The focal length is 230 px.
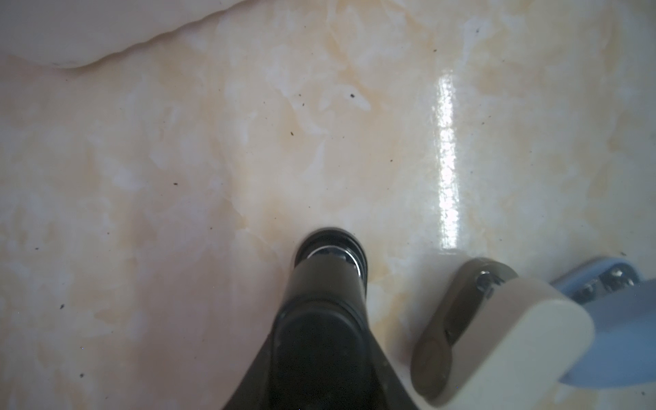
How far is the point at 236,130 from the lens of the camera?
123mm

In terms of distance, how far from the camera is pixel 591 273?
4.09 inches

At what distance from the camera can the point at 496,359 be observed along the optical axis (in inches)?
3.13

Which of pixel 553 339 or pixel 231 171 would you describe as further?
pixel 231 171

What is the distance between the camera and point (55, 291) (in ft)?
0.435

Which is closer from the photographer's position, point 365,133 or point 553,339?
point 553,339

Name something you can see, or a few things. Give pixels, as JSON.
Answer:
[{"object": "small black stapler", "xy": [332, 253]}]

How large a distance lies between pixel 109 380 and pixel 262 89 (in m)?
0.175

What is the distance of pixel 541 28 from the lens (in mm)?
111

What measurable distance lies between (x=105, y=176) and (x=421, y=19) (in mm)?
187

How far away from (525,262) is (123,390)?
0.224 m

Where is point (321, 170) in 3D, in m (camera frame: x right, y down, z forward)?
(0.001, -0.017, 0.119)

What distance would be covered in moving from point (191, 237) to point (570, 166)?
19.5 centimetres

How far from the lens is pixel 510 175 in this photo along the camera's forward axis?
113 millimetres

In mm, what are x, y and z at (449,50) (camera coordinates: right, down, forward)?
(65, -72, 115)

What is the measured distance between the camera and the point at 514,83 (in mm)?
112

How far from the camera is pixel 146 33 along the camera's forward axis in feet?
0.383

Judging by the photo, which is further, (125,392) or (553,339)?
(125,392)
